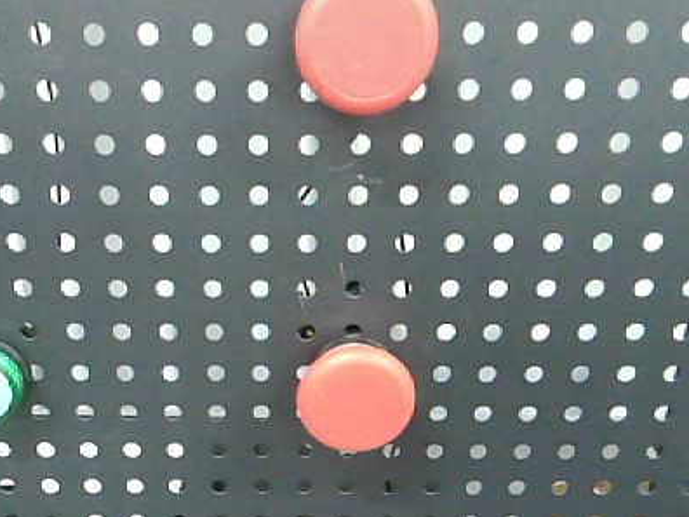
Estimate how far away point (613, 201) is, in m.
0.272
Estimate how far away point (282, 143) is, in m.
0.264
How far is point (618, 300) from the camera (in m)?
0.287
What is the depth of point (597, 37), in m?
0.251
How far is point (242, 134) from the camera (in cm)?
26.3
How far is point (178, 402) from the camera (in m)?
0.305
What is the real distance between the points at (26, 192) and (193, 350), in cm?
7.5
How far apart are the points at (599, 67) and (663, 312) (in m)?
0.085
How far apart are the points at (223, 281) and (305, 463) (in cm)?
7.6
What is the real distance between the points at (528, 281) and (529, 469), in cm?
7.4
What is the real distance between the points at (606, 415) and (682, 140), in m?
0.096
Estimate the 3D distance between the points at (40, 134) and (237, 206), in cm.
6.4
